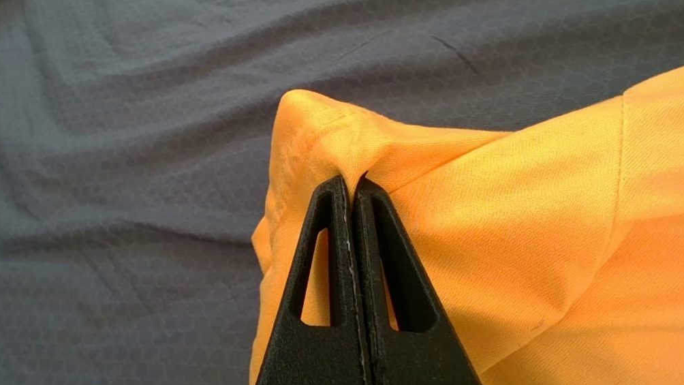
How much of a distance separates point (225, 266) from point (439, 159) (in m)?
0.12

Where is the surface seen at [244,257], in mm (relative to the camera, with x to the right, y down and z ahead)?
(-47, 32, 211)

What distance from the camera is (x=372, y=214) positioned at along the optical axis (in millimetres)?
108

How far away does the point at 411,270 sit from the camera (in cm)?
9.6

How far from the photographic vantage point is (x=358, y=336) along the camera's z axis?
79 mm

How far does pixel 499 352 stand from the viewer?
0.14 metres

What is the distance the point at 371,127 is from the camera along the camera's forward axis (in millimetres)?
132

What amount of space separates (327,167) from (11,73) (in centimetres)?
30.6

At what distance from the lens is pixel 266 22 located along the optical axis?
0.27 meters

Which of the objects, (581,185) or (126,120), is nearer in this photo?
(581,185)

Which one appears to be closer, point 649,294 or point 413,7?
point 649,294

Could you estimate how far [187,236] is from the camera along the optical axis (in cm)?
22.2

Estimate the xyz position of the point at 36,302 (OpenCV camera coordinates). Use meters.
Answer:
(-0.158, 0.057, 0.217)

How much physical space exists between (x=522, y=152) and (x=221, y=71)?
0.603 ft

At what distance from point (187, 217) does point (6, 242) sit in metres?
0.12

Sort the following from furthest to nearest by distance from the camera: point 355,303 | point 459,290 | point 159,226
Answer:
1. point 159,226
2. point 459,290
3. point 355,303

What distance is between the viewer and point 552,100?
221mm

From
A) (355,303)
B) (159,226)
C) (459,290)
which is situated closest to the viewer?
(355,303)

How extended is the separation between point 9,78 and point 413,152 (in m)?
0.32

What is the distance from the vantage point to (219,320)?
0.647 feet

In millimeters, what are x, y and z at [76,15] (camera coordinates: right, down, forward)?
(-196, -131, 318)

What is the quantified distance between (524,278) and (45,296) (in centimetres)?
22.5

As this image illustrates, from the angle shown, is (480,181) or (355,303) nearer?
(355,303)
